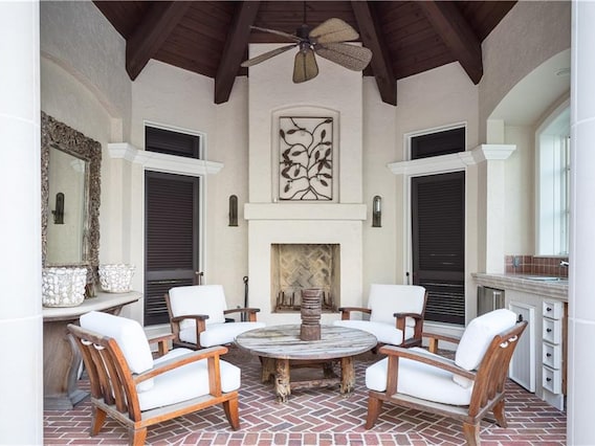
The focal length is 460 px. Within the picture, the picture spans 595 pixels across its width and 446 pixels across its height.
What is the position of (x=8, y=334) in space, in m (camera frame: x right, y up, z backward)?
(-1.33, -0.51, -2.16)

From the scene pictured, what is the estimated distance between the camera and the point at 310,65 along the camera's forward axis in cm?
438

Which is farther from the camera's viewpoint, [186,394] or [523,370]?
[523,370]

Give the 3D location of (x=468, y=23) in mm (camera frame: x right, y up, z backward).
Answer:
(1996, 2325, -5319)

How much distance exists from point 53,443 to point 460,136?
5119 millimetres

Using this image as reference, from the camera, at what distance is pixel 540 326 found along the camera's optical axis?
3794 mm

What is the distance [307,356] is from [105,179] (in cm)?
323

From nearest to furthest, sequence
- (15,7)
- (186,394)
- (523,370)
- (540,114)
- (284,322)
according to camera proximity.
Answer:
(15,7) → (186,394) → (523,370) → (540,114) → (284,322)

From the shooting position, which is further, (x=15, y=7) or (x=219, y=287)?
(x=219, y=287)

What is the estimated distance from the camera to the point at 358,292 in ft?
19.4

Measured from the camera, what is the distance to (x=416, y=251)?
6056 millimetres

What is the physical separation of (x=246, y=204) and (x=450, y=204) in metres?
2.58

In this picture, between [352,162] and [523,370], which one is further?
[352,162]

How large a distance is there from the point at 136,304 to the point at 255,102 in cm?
295

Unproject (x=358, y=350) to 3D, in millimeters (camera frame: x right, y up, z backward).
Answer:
(484, -1005, -3626)

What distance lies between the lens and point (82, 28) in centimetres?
447

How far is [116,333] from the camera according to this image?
2780mm

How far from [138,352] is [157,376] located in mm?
367

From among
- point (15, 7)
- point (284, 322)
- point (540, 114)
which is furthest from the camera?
point (284, 322)

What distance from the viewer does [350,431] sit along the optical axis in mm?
3121

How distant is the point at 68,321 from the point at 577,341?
3.62 m

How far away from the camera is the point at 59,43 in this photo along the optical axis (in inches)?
161

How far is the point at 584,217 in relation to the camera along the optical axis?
6.68ft
